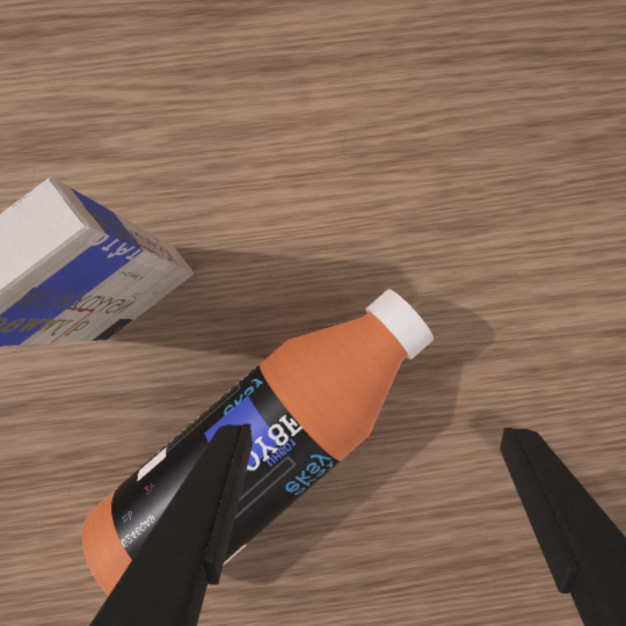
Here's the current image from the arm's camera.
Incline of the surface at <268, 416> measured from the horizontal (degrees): 20 deg
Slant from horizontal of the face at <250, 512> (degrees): 32 deg
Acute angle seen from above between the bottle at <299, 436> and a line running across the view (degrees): 41 deg
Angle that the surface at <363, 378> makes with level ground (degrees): 27 deg
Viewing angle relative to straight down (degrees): 2 deg
